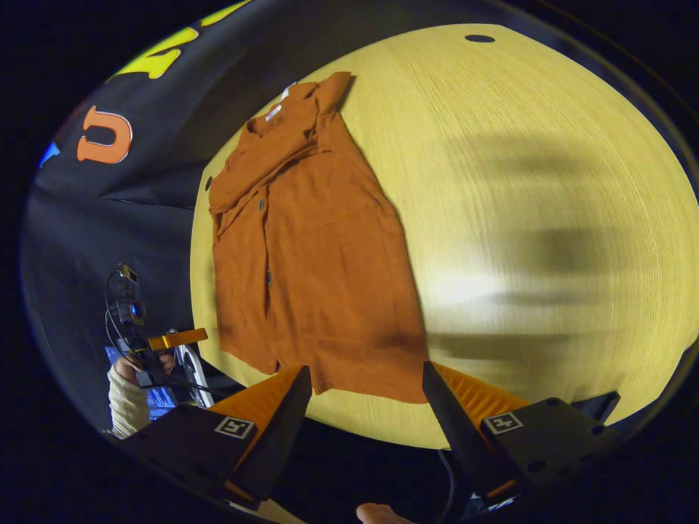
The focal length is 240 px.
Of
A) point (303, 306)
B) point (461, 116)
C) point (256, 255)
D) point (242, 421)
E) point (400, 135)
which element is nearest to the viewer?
point (242, 421)

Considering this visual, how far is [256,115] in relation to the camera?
1.667 ft

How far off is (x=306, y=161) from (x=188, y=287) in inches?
46.42

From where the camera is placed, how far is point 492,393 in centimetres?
8.4

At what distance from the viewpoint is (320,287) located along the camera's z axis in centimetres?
26.9

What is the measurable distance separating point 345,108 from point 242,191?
0.238 m

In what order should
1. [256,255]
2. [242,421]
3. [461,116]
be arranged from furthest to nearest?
[256,255] > [461,116] > [242,421]

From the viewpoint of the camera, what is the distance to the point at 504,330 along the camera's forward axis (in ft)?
0.487

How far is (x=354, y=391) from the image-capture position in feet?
0.747

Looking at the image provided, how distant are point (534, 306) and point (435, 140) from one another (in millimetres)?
198

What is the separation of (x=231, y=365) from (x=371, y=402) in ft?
1.314

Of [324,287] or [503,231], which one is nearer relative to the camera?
[503,231]

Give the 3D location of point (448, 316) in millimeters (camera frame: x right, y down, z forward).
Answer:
(84, 53, 181)

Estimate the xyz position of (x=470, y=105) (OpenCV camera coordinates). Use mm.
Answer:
(123, -193, 170)

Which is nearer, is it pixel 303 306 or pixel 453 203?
pixel 453 203

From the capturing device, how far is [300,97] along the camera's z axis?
1.106ft

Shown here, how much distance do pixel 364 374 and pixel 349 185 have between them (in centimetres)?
23.5

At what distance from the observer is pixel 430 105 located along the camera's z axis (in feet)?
0.656

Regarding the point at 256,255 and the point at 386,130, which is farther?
the point at 256,255

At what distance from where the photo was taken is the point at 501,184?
0.515 ft

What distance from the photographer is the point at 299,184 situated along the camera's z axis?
0.310m

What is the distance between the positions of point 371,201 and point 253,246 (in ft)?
0.743

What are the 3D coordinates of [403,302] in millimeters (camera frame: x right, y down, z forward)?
(48, 41, 204)
